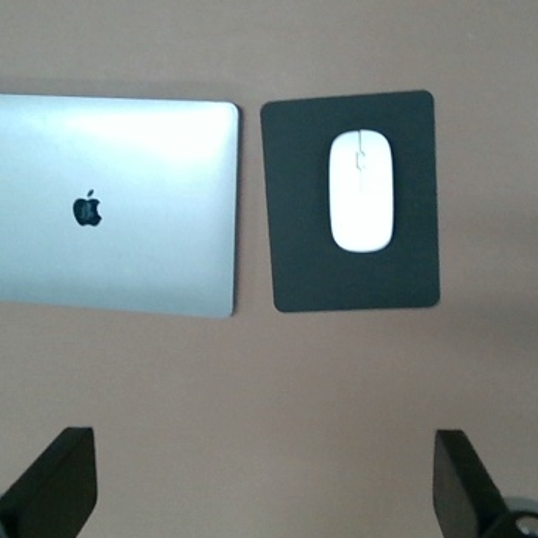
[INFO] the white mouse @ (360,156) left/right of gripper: right
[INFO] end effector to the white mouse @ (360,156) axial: 376 mm
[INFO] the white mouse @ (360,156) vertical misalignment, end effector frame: up by 107 mm
